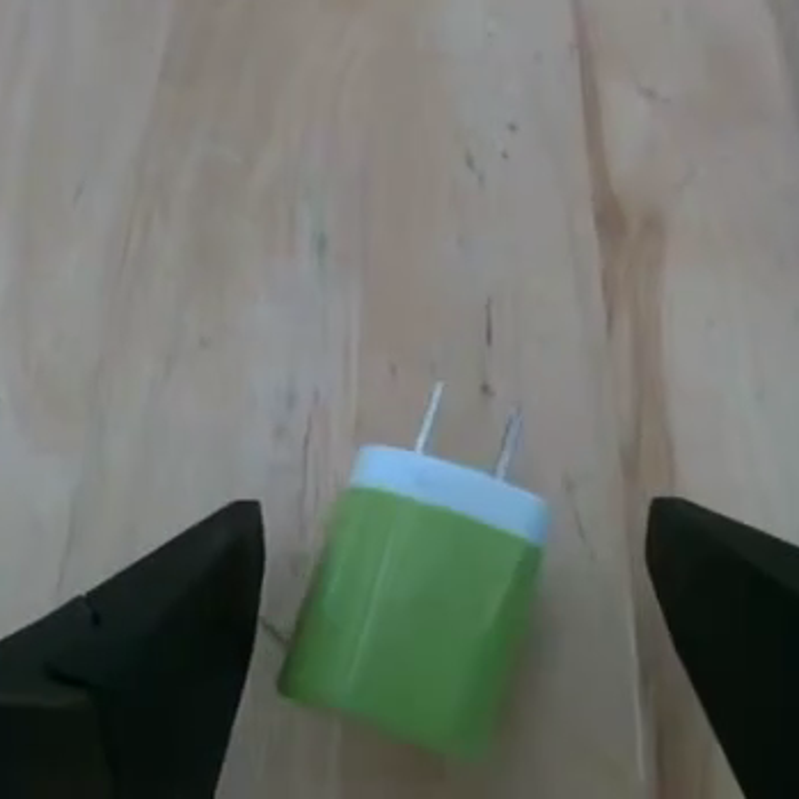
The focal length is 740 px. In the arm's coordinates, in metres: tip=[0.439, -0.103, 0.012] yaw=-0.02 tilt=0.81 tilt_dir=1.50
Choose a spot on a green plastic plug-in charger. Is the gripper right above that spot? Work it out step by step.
Green plastic plug-in charger: pixel (413, 598)
Where the gripper would land: (452, 524)
Gap right in the picture ≈ -0.007 m
Gap up in the picture ≈ -0.014 m
Picture right, in the arm's axes = (cos(yaw), sin(yaw)) = (cos(-0.02), sin(-0.02)) = (1.000, -0.020)
Picture up, in the arm's axes = (-sin(yaw), cos(yaw)) = (0.020, 1.000)
Move = gap right × picture right + gap up × picture up = -0.007 × (1.000, -0.020) + (-0.014) × (0.020, 1.000) = (-0.007, -0.014) m
Target = tip + move = (0.439, -0.103) + (-0.007, -0.014) = (0.432, -0.117) m
Length of the move = √((-0.007)² + (-0.014)²) = 0.016 m
Lined up (within 0.02 m)? 0.016 < 0.02, so yes
